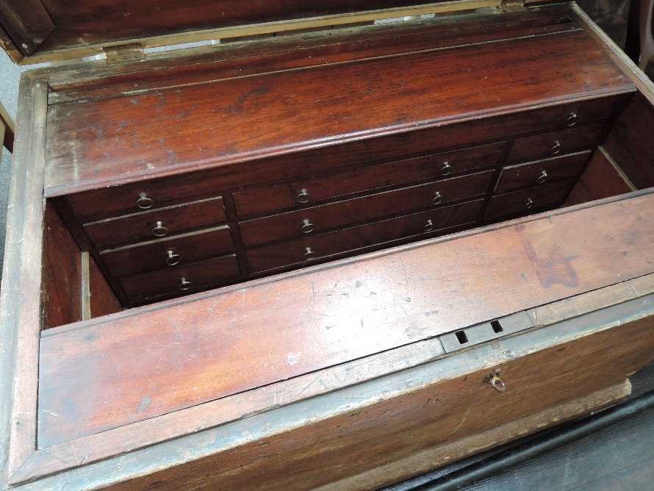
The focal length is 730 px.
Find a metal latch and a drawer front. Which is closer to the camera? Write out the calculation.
Metal latch: pixel (486, 331), depth ≈ 76.8 cm
Drawer front: pixel (338, 155), depth ≈ 94.8 cm
Comparison: 76.8 < 94.8
Closer to the camera: metal latch
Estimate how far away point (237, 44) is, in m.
0.98
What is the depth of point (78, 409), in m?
0.70
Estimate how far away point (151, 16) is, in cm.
90.3
